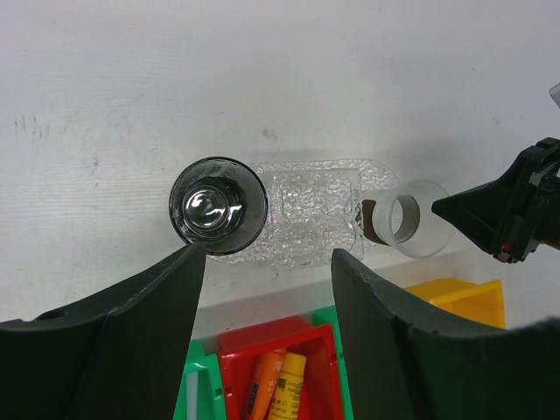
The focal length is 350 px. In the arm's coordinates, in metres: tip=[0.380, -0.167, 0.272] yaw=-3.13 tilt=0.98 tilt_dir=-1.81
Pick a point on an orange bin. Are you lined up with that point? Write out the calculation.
Orange bin: pixel (477, 302)
Where the gripper would land if it went straight down: (208, 240)
Error right in the image ≈ 0.364 m
Error up in the image ≈ -0.085 m
Image right, in the arm's axes = (cos(yaw), sin(yaw)) = (cos(-3.13), sin(-3.13)) = (-1.000, -0.012)
Image up, in the arm's axes = (-sin(yaw), cos(yaw)) = (0.012, -1.000)
Move = error right × image right + error up × image up = 0.364 × (-1.000, -0.012) + (-0.085) × (0.012, -1.000) = (-0.365, 0.081) m
Goal = tip + move = (0.380, -0.167) + (-0.365, 0.081) = (0.015, -0.086) m
Length of the move = √((-0.365)² + 0.081²) = 0.374 m
Lined up (within 0.02 m)? 0.374 ≥ 0.02, so no
